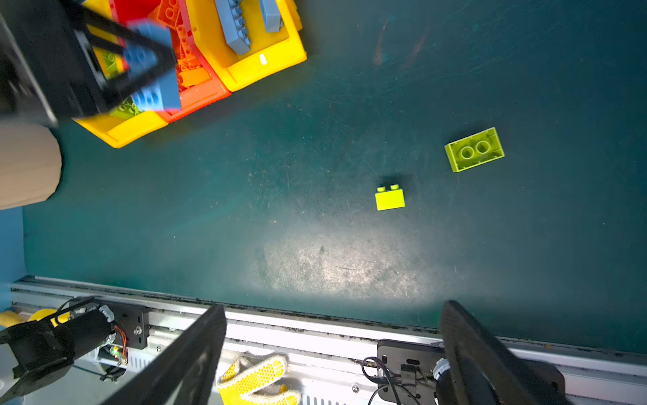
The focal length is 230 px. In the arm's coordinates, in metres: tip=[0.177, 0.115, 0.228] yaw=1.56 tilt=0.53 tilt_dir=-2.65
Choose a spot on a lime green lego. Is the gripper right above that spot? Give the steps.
Lime green lego: pixel (477, 149)
Spot straight below the gripper: (366, 226)
Offset right in the image ≈ 0.123 m
Offset up in the image ≈ 0.088 m
Image right, in the arm's axes = (cos(yaw), sin(yaw)) = (cos(1.56), sin(1.56)) = (0.011, 1.000)
Image up, in the arm's axes = (-sin(yaw), cos(yaw)) = (-1.000, 0.011)
Move = offset right × image right + offset up × image up = 0.123 × (0.011, 1.000) + 0.088 × (-1.000, 0.011) = (-0.087, 0.124) m
New position = tip + move = (0.177, 0.115) + (-0.087, 0.124) = (0.090, 0.239) m
Length of the move = √((-0.087)² + 0.124²) = 0.151 m
Lined up (within 0.02 m)? 0.151 ≥ 0.02, so no
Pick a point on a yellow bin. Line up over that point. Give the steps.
Yellow bin: pixel (277, 52)
Spot straight below the gripper: (366, 226)
Offset right in the image ≈ -0.110 m
Offset up in the image ≈ 0.212 m
Image right, in the arm's axes = (cos(yaw), sin(yaw)) = (cos(1.56), sin(1.56)) = (0.011, 1.000)
Image up, in the arm's axes = (-sin(yaw), cos(yaw)) = (-1.000, 0.011)
Move = offset right × image right + offset up × image up = -0.110 × (0.011, 1.000) + 0.212 × (-1.000, 0.011) = (-0.213, -0.108) m
New position = tip + move = (0.177, 0.115) + (-0.213, -0.108) = (-0.036, 0.007) m
Length of the move = √((-0.213)² + (-0.108)²) = 0.239 m
Already lined up (within 0.02 m)? 0.239 ≥ 0.02, so no
